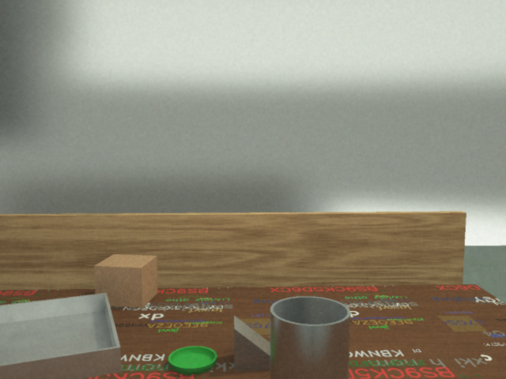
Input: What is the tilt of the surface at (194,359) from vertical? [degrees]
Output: roughly 90°
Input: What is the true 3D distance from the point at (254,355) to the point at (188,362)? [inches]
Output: roughly 3.4in
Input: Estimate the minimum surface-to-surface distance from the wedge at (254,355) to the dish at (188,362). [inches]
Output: roughly 0.9in
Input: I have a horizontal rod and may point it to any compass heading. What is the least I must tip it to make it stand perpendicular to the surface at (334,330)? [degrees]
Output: roughly 0°
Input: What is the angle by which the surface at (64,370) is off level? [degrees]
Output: roughly 90°
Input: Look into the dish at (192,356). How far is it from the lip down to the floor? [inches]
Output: roughly 0.3in
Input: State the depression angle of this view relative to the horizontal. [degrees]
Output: roughly 7°
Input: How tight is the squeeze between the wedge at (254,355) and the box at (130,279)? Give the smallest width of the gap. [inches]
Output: roughly 9.1in
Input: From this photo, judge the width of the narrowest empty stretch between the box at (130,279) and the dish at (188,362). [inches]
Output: roughly 7.6in
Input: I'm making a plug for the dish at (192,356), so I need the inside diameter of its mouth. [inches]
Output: roughly 2.2in
